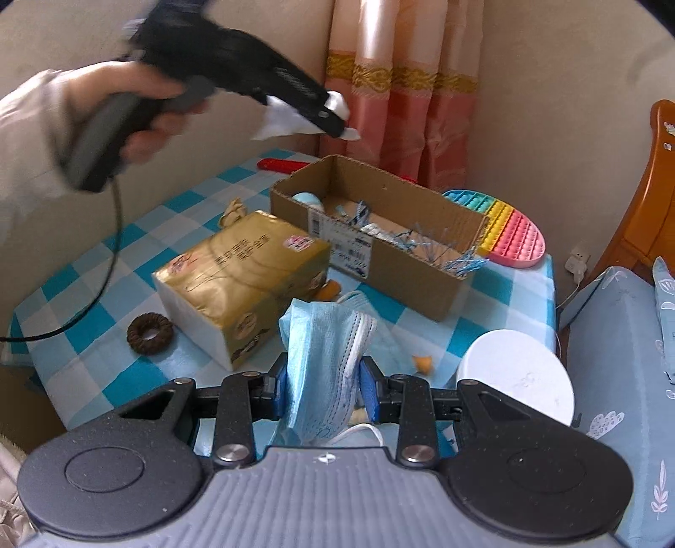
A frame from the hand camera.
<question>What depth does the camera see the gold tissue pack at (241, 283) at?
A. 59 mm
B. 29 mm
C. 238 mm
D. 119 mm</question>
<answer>C.</answer>
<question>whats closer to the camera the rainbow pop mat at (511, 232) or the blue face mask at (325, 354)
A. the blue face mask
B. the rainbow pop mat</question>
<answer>A.</answer>
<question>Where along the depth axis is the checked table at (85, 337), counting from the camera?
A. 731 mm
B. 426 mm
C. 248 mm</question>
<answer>C.</answer>
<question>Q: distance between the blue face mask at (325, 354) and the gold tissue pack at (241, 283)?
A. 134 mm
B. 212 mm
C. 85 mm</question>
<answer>A.</answer>
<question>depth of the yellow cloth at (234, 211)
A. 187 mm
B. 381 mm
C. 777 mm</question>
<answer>B.</answer>
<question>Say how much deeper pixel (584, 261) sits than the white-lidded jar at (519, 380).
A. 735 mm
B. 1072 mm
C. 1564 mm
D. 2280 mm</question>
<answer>A.</answer>
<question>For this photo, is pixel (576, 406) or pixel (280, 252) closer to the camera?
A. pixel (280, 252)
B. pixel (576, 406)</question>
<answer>A.</answer>
